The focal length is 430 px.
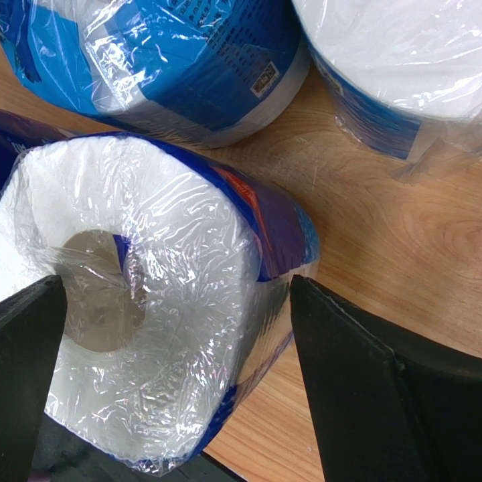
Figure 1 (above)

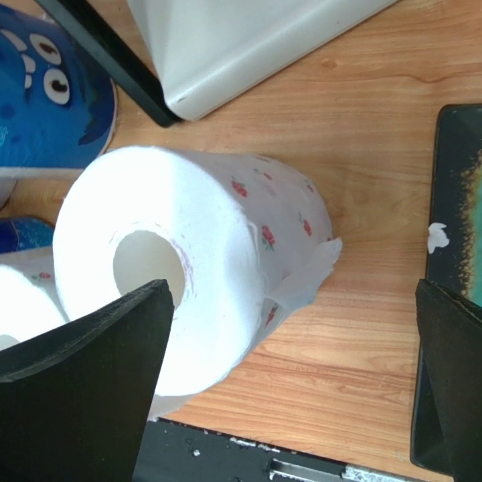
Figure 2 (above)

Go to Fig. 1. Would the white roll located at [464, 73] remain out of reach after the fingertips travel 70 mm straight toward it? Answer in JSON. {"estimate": true}
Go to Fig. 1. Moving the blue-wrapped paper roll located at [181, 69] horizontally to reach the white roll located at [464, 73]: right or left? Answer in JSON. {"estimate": "right"}
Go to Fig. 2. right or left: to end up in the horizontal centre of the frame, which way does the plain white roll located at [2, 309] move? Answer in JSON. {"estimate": "right"}
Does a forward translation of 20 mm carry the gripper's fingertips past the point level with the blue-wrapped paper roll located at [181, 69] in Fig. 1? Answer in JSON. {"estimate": false}
